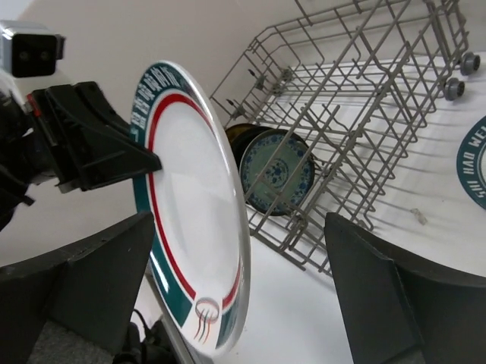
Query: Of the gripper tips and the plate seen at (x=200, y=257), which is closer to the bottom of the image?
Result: The plate seen at (x=200, y=257)
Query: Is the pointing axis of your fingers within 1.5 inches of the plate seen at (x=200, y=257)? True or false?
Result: False
